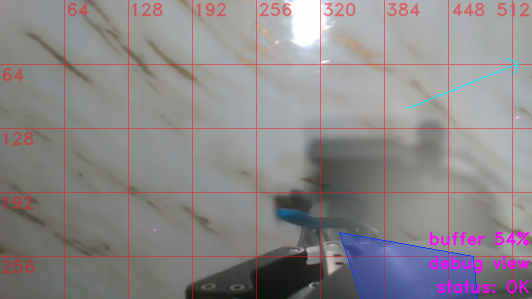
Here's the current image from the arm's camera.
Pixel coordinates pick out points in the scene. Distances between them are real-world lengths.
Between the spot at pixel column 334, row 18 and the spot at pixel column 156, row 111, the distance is 22.1 cm.
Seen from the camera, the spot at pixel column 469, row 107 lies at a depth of 39.4 cm.
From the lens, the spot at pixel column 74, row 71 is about 42.9 cm away.
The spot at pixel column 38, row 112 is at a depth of 44.4 cm.
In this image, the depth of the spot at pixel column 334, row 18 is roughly 38.9 cm.
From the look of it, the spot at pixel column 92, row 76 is 42.8 cm from the camera.
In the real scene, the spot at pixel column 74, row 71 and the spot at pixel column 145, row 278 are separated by 26.4 cm, point to point.
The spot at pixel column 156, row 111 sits 42.9 cm from the camera.
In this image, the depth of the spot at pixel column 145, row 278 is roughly 47.7 cm.
